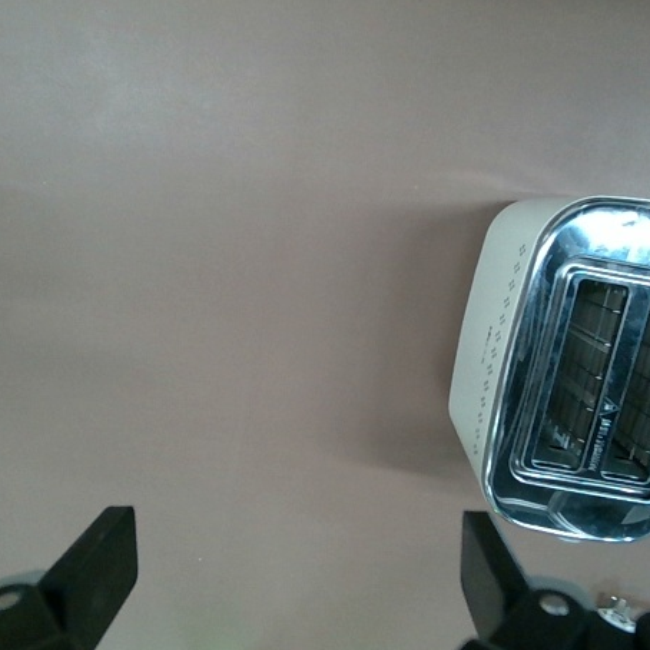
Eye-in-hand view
The fingertips would draw level with the toaster at [609, 302] after a forward move of 9.0 inches.
In the plane at right angles to the fingers, the tool must move to align with the toaster at [609, 302] by 7.9 inches right and 1.8 inches up.
